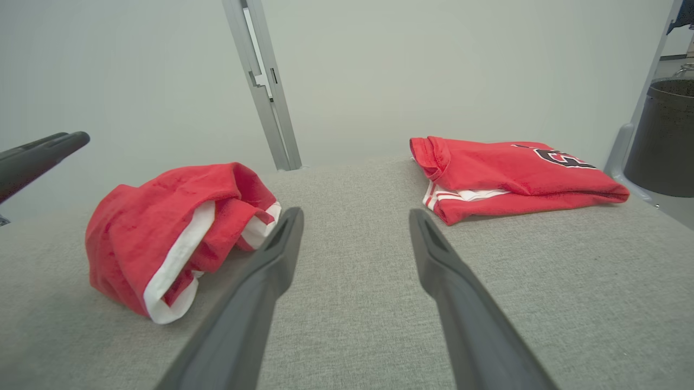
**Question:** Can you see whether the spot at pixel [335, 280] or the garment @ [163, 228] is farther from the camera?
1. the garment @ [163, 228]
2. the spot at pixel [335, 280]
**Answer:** 2

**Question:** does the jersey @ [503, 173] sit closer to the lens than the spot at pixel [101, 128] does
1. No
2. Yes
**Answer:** 2

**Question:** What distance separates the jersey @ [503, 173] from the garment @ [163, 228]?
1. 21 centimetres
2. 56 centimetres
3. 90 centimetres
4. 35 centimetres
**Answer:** 4

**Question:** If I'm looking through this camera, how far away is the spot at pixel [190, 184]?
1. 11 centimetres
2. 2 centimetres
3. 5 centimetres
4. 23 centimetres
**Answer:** 4

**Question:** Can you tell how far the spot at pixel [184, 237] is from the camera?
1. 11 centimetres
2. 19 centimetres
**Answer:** 2

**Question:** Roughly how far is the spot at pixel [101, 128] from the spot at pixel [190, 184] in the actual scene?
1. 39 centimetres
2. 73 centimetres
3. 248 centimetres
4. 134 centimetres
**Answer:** 2

